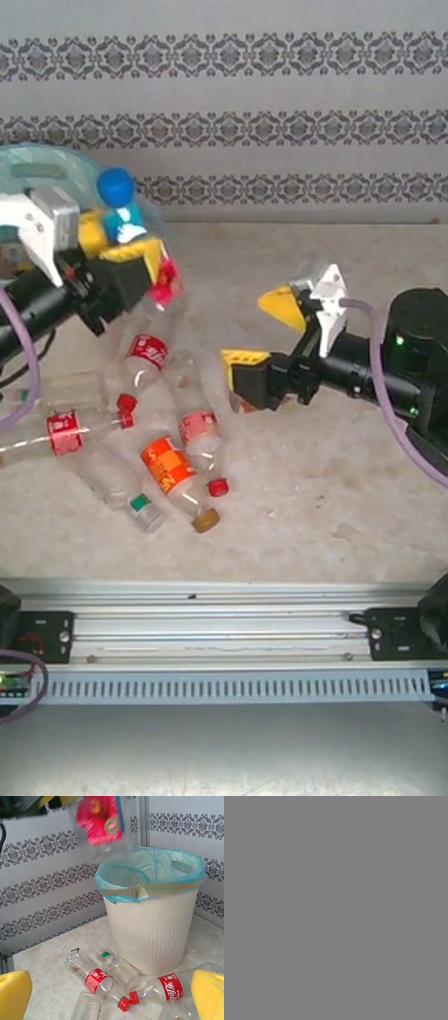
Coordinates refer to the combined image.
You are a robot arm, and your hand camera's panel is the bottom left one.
Question: What's the along-axis gap between the gripper tips and the round cream-white plastic bin at (152, 931)? (in mm) Format: JSON
Answer: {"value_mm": 300}

Question: Which side of the fingers is the round cream-white plastic bin at (152, 931) on, and how far over? (in mm) Format: JSON Use signs: + is right.
Answer: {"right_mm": 100}

